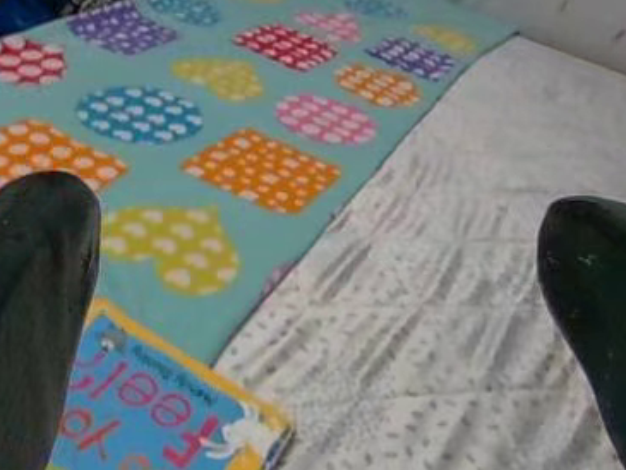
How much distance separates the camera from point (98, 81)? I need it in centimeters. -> 77.1 centimeters.
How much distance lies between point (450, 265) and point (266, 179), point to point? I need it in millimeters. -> 196 millimeters.
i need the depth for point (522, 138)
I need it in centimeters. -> 93.8 centimeters.
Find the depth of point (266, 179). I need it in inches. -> 27.3 inches.
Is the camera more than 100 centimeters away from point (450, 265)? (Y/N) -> N.
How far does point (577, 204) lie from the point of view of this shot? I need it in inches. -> 3.8 inches.
